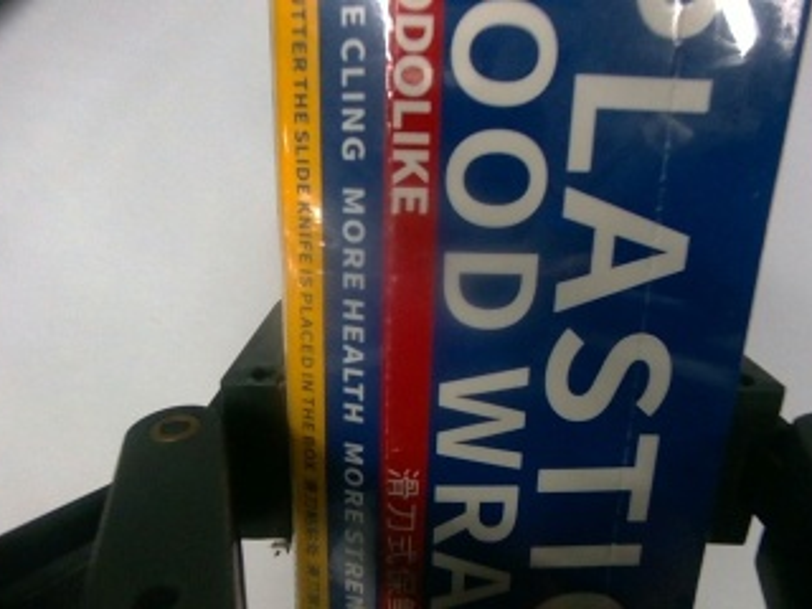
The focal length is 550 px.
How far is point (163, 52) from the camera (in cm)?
22.7
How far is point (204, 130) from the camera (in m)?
0.224
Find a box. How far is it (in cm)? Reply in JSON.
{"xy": [529, 145], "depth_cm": 4.9}
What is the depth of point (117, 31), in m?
0.228
